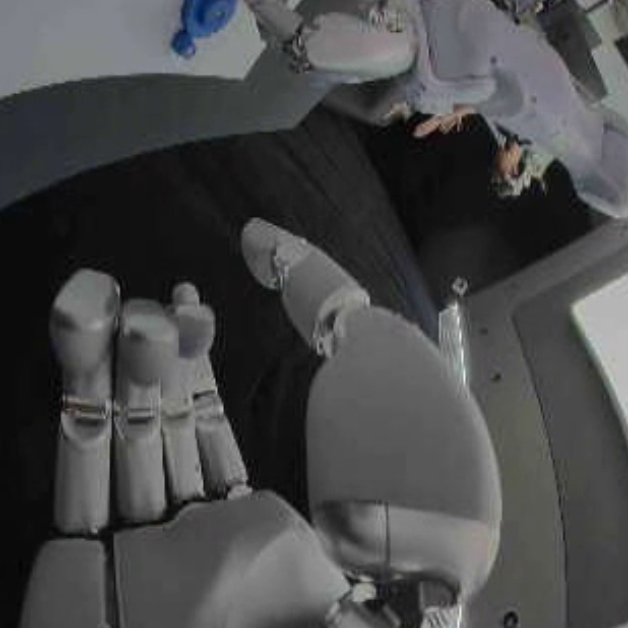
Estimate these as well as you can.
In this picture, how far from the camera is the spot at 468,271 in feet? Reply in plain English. The z-distance from the camera to the spot at 468,271 is 11.8 feet.
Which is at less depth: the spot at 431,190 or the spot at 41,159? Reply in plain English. Between the spot at 41,159 and the spot at 431,190, the nearer to the camera turns out to be the spot at 41,159.
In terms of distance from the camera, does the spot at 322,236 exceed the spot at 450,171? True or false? false
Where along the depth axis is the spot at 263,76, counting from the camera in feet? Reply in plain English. The spot at 263,76 has a depth from the camera of 1.3 feet.
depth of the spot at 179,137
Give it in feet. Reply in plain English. In this image, the depth of the spot at 179,137 is roughly 1.2 feet.
